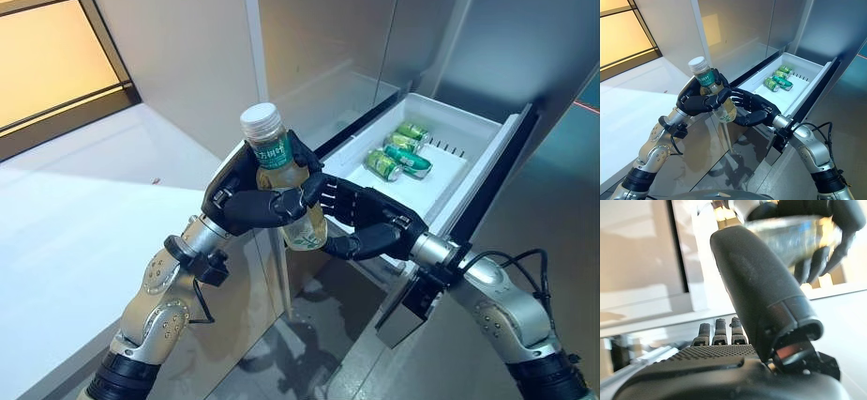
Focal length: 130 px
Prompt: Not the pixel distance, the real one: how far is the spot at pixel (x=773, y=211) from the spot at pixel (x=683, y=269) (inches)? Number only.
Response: 9.0

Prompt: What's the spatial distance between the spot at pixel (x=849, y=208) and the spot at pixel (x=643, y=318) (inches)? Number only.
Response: 16.7

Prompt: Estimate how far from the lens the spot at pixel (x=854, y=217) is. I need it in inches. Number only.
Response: 4.4

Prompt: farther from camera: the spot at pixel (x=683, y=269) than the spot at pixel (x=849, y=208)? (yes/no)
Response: Yes

